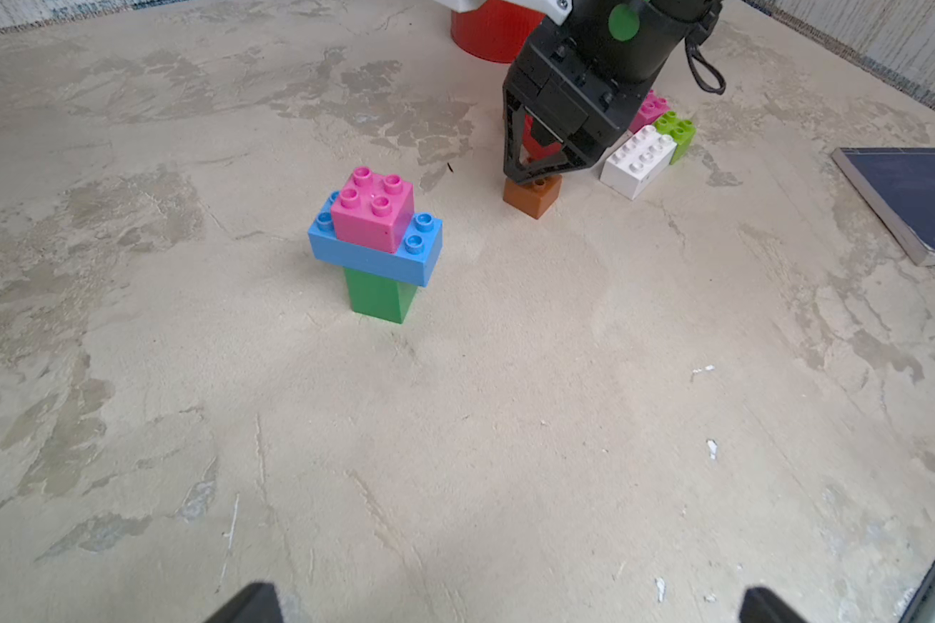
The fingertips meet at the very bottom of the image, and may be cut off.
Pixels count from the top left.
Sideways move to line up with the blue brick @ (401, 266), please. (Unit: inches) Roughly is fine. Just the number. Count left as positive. 2
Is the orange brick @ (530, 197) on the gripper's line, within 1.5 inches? Yep
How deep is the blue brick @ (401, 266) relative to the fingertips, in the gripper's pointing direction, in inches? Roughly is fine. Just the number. 7
